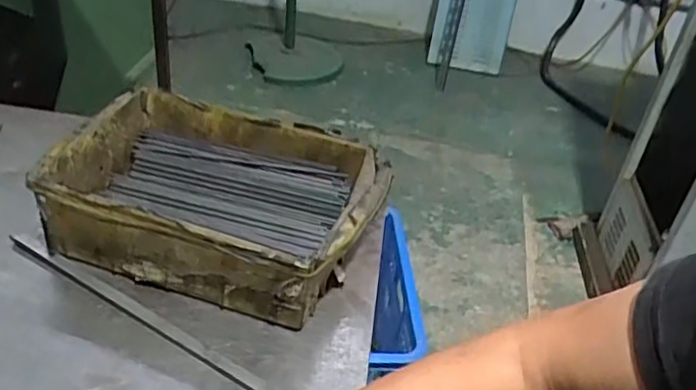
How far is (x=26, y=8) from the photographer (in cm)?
190.0

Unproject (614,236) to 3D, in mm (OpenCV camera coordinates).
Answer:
(617, 97, 1508)

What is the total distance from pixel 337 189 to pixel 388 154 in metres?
1.64

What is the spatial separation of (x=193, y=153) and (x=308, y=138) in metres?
0.11

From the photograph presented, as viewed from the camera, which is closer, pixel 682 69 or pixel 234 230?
pixel 234 230

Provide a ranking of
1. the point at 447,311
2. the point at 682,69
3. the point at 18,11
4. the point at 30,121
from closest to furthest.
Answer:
the point at 30,121 < the point at 682,69 < the point at 447,311 < the point at 18,11

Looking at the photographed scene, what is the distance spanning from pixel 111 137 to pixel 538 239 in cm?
134.3

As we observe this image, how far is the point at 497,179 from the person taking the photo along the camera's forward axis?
194.9 cm

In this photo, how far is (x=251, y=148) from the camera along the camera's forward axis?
0.62 m

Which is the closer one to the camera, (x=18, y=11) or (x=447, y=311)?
(x=447, y=311)

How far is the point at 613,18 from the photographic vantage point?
7.221 feet

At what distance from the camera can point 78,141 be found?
1.793 feet

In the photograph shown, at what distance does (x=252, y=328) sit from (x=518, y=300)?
116.2 cm

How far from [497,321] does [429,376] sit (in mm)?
1209

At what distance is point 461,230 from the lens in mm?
1723

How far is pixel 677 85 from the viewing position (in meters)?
1.34

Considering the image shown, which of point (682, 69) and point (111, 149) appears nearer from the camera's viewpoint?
point (111, 149)

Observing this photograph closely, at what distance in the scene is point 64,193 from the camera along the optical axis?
0.49 meters

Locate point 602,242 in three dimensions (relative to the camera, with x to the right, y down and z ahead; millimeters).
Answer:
(603, 113, 1541)

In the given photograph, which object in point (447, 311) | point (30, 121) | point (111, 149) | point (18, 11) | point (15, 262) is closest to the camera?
point (15, 262)

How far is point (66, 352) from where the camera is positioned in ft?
1.52

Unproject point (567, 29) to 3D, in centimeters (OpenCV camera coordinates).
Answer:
(74.3, -56.0, 219.9)

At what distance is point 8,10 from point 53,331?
176.1 cm
